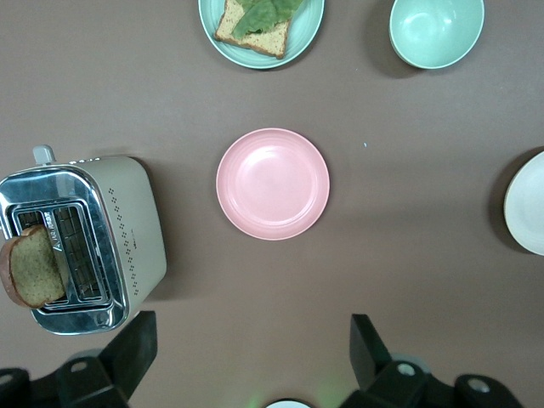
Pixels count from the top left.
distance camera the toaster at [86, 242]
Give it in millimetres.

Approximately 473 mm.

Give the pixel coordinates of the brown table.

[408, 272]

Give a pixel on the pink plate, and its distance along the optical axis in millimetres.

[272, 184], 597 mm

Now determine: the surface at [507, 85] or the surface at [314, 337], which is farther from the camera?

It would be the surface at [314, 337].

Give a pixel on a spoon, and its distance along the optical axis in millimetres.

I'd need a view that shows the spoon, and this one doesn't.

How far back from the lens is the green bowl in millimetres?

The depth is 516 mm.

